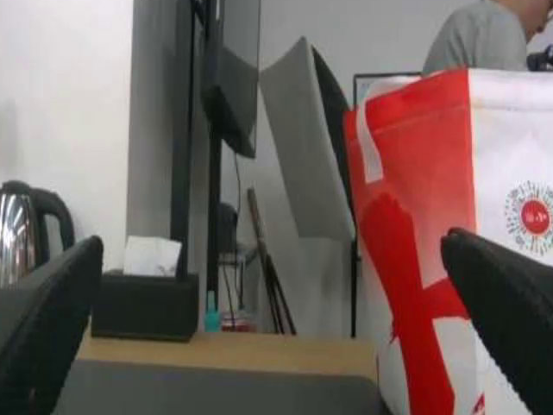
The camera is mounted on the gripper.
Query: Estimate depth: the point at 145,178. In m, please.
Result: Relative to the camera, the point at 145,178 sits at a depth of 1.05m.
Query: Estimate depth: the point at 540,150. In m, please.
Result: Relative to the camera, the point at 540,150 sits at a depth of 0.37m.
Query: Estimate depth: the point at 299,171. In m, please.
Result: Relative to the camera, the point at 299,171 sits at a depth of 2.12m.
